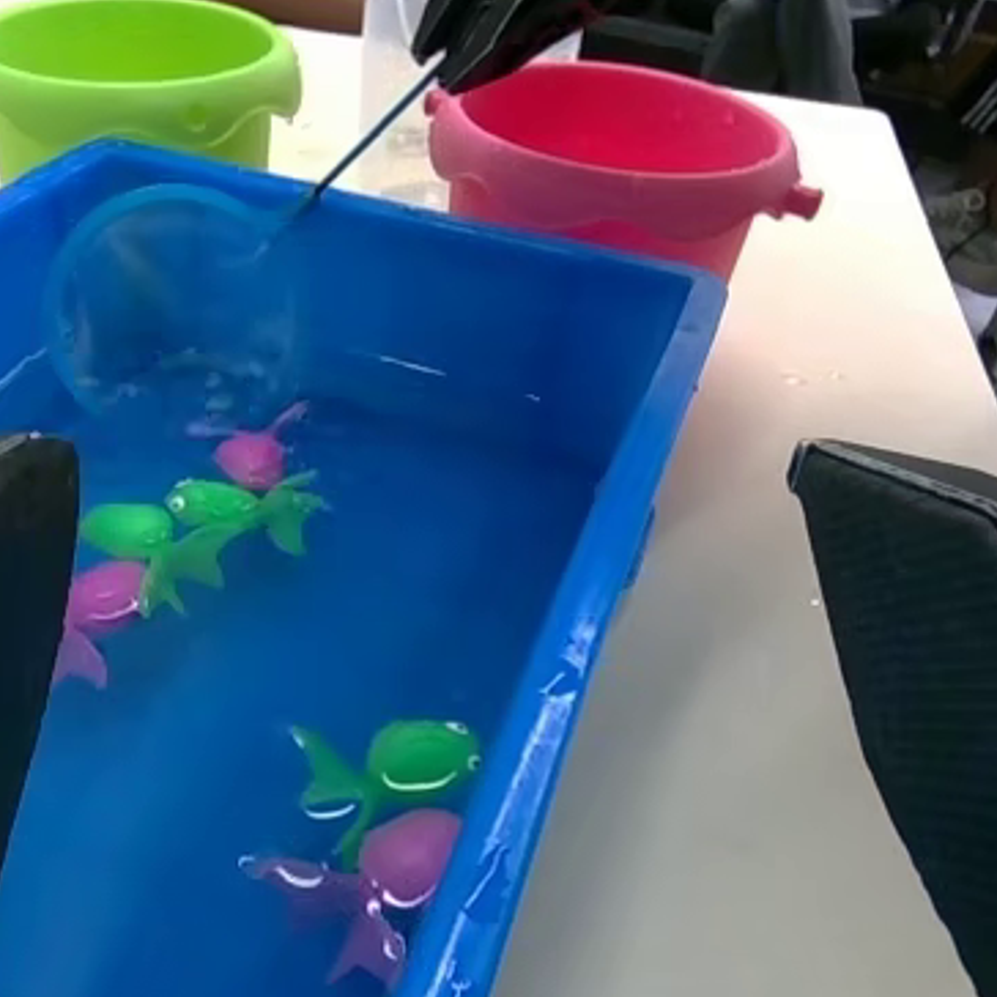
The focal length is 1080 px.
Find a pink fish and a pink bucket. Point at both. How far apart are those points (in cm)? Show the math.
Pink fish: at (250, 458), depth ~ 30.0 cm
Pink bucket: at (529, 157), depth ~ 29.1 cm
Gap across the image ~ 11.2 cm
Depth gap = 30.0 - 29.1 = 0.9 cm
Total distance = sqrt(gap across the image**2 + depth gap**2) = sqrt(11.2**2 + 0.9**2) = 11.2 cm
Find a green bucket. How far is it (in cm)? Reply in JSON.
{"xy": [225, 91], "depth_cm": 32.6}
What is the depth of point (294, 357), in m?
0.32
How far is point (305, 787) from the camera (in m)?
0.22
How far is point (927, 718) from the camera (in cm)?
7.8
